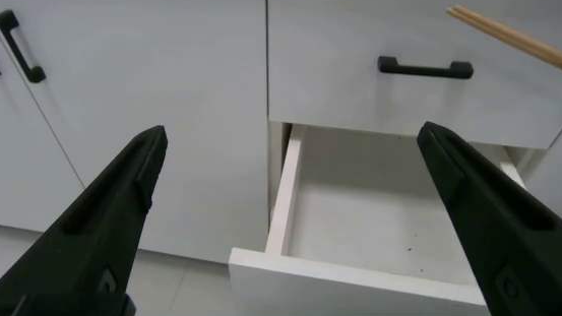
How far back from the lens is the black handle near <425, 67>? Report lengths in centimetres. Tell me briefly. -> The camera is separated from the black handle near <425, 67> by 37.2 cm.
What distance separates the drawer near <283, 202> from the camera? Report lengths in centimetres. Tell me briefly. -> Seen from the camera, the drawer near <283, 202> lies at a depth of 41.5 cm.
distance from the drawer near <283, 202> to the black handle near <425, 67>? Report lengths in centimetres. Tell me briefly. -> The distance from the drawer near <283, 202> to the black handle near <425, 67> is 22.5 cm.
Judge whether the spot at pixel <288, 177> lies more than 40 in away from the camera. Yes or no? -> No
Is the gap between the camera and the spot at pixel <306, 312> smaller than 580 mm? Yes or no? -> Yes
